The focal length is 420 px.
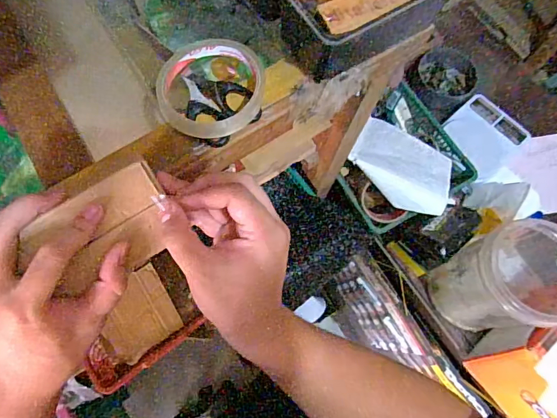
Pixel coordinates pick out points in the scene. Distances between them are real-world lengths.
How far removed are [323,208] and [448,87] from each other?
38.0cm

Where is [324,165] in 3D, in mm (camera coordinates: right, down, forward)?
(71, -71, 685)

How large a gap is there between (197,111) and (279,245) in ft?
0.482

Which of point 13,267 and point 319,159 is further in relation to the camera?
point 319,159

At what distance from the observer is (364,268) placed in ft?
3.054

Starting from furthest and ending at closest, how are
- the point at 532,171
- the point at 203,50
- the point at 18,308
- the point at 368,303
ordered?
the point at 368,303 → the point at 532,171 → the point at 203,50 → the point at 18,308

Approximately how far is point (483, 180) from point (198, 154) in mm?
719

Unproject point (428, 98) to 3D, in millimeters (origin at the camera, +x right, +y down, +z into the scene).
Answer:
(295, -223, 862)

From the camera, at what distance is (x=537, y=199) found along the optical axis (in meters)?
0.855

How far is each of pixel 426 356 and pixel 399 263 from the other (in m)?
0.235

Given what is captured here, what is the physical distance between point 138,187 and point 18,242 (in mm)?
79

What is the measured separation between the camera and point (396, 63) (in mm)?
444

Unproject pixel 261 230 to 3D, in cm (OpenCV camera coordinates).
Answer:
(-1.2, 1.3, 26.5)

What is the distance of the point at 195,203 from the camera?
0.267 metres

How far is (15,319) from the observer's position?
0.730 ft

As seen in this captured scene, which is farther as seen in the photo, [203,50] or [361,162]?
[361,162]

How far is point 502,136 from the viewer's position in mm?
889

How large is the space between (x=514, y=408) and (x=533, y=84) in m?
1.081

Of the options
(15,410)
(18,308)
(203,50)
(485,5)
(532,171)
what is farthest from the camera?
(485,5)

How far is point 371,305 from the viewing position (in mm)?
986

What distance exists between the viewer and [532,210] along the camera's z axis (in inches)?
33.38

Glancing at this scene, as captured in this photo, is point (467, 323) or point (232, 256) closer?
point (232, 256)

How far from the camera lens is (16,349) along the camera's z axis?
0.234 m
